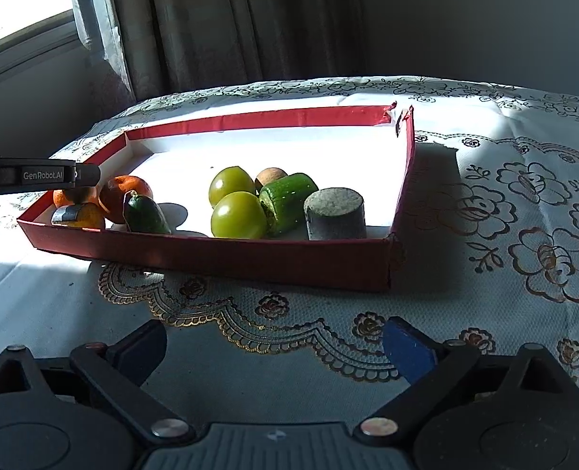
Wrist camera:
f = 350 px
Estimate the distance from the camera to pixel (178,183).
1. 12.3 inches
2. 6.5 inches
=> 1
Find the depth of pixel (542,353).
1. 1.0 inches
2. 0.6 inches
3. 1.7 inches
4. 2.9 inches
=> 4
Please compare pixel (469,252) and pixel (7,31) and say which is nearer to the camera.
1. pixel (7,31)
2. pixel (469,252)
=> 2
Given pixel (67,345) and pixel (160,46), return the one closer to the camera.
1. pixel (67,345)
2. pixel (160,46)
=> 1
Quick sanity check: pixel (95,358) more than 7.3 inches out from the camera?
1. No
2. Yes
=> 1
Find the real distance, not the image one, between pixel (7,31) and pixel (542,353).
1. 43.1 inches
2. 77.2 inches
=> 1
Now find how far pixel (178,183) is from pixel (160,46).
1. 5.6 inches
2. 46.2 inches
3. 22.8 inches
4. 11.3 inches
=> 3
